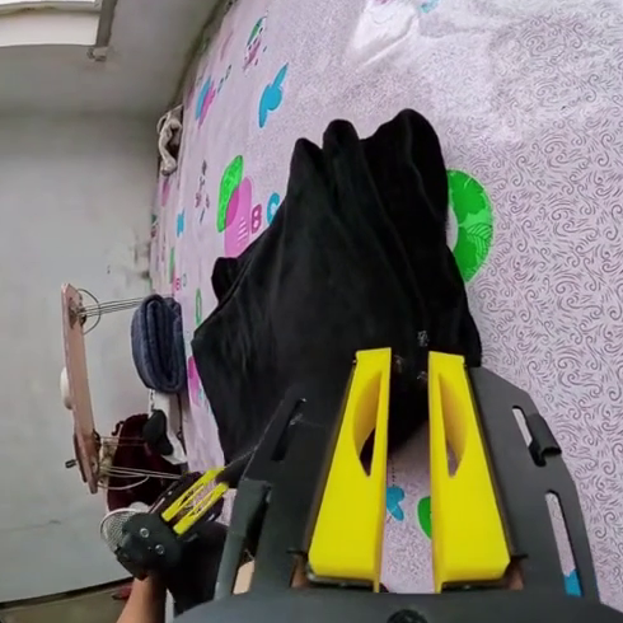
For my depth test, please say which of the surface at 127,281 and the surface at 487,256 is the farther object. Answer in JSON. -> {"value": "surface at 127,281"}
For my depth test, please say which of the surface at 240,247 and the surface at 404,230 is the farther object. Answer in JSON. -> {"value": "surface at 240,247"}
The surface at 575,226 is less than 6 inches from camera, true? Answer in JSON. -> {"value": false}
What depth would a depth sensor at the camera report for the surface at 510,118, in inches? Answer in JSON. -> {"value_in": 10.0}
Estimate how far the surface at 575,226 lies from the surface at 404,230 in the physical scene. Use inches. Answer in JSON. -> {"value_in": 5.6}
